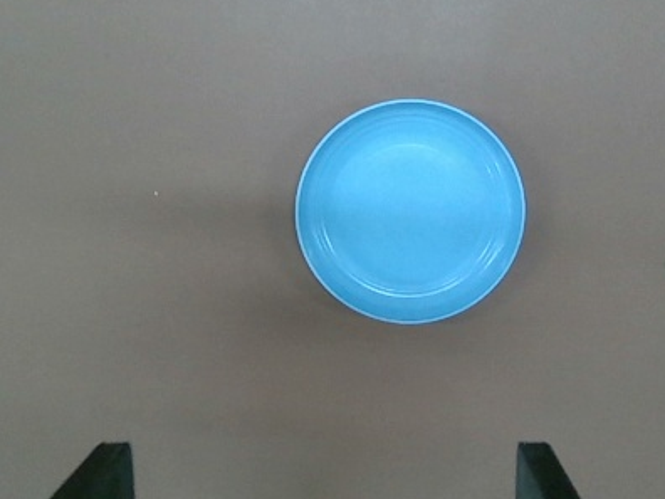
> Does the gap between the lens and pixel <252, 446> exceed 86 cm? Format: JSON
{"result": false}
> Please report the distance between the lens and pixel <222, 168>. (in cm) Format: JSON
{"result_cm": 57.7}
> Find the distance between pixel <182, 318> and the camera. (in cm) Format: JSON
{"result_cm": 61.4}
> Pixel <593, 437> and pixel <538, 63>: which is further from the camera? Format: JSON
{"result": "pixel <593, 437>"}
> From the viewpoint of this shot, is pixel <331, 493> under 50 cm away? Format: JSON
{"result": false}
